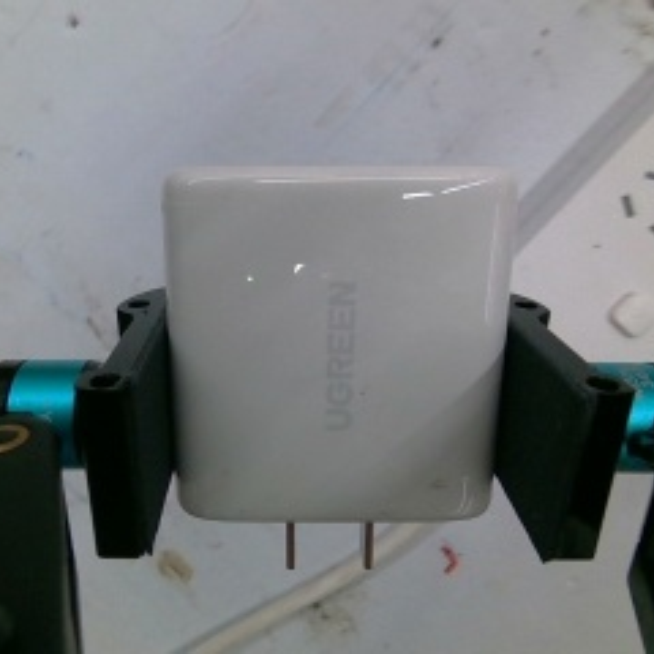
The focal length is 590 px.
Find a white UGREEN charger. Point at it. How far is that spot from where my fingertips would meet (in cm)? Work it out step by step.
Where the fingertips would meet: pixel (323, 366), depth ≈ 11.4 cm
White UGREEN charger: pixel (339, 265), depth ≈ 8.5 cm
Ahead = object depth − fingertip depth = 8.5 − 11.4 = -2.9 cm
Right of the fingertips ≈ 0.0 cm
Down from the fingertips ≈ -1.6 cm
Distance = √(ahead² + right² + down²) = √((-2.9)² + 0.0² + (-1.6)²) = 3.3 cm
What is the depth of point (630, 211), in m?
0.204
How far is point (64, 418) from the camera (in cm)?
8.0
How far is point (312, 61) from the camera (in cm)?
24.0
